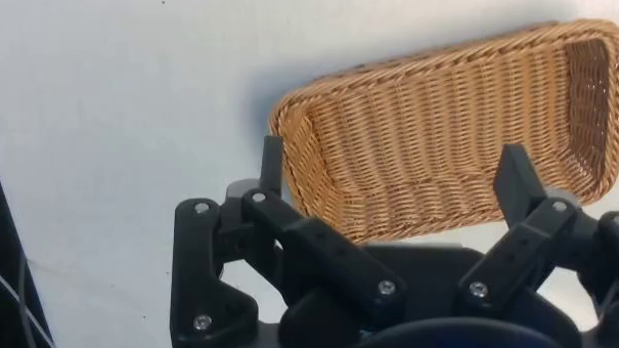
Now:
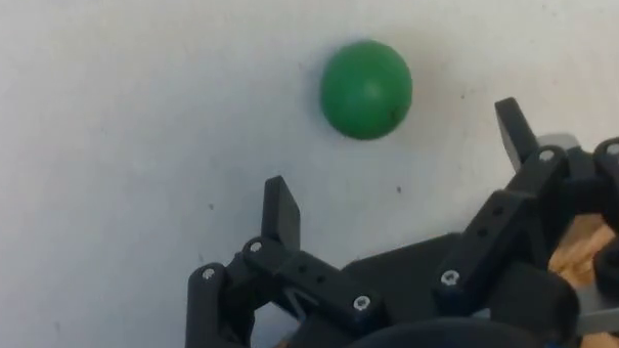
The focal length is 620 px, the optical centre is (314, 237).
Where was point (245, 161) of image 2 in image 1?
out of view
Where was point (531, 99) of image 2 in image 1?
out of view
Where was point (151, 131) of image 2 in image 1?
out of view
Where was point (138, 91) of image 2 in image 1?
out of view
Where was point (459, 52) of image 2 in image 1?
out of view
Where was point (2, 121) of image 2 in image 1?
out of view
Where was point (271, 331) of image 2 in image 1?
[313, 66]
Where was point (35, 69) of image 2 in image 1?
out of view
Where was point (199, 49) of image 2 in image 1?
out of view
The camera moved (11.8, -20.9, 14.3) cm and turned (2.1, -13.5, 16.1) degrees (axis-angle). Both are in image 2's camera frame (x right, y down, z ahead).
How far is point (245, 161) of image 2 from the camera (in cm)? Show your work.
In image 1: out of view, so can't triangulate
Depth by eye ~ 32.9 cm
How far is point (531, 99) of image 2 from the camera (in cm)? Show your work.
In image 1: out of view, so can't triangulate
Depth by eye ~ 30.9 cm
